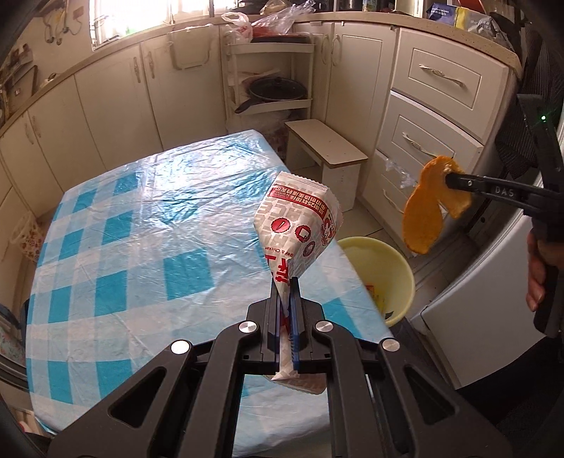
- Would you say the surface at (185, 140) or the surface at (194, 296) is farther from the camera?
1) the surface at (185, 140) 2) the surface at (194, 296)
- 1)
- Work out how far the surface at (438, 202) is from the camera's viewpoint.
1) 0.21m 2) 0.12m
- 1)
- What's the camera's distance to the surface at (277, 146)?
1) 0.52m 2) 1.90m 3) 1.00m 4) 3.62m
- 3)
- The surface at (382, 148) is how far from the camera?
1) 1.19m 2) 0.63m
- 2)
